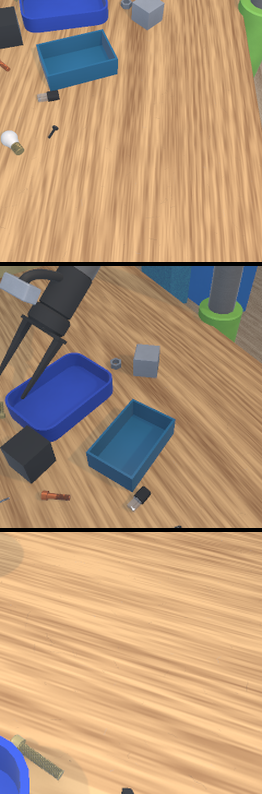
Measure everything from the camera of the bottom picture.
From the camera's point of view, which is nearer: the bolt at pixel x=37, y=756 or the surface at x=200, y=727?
Going with the bolt at pixel x=37, y=756.
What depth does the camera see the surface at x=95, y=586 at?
Close to 29.3 cm.
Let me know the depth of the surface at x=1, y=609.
Maybe 24.6 cm.
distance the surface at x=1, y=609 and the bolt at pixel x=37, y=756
Close to 13.0 cm.
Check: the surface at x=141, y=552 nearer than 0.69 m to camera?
Yes
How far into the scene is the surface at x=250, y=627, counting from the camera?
30.0 cm from the camera.
